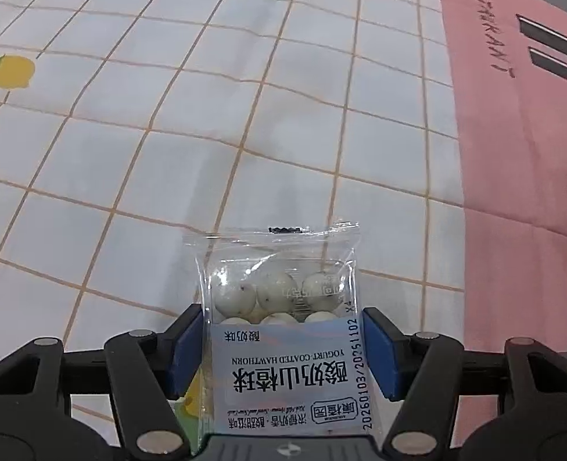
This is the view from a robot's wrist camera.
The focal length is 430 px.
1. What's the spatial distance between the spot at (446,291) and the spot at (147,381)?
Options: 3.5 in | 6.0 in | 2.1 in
6.0 in
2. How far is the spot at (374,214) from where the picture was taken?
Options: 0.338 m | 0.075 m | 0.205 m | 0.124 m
0.205 m
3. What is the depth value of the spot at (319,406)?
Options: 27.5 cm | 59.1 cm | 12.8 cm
12.8 cm
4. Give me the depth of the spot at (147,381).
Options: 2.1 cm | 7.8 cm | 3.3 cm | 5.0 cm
7.8 cm
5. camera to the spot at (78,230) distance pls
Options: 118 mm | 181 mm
181 mm
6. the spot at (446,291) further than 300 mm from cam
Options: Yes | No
No
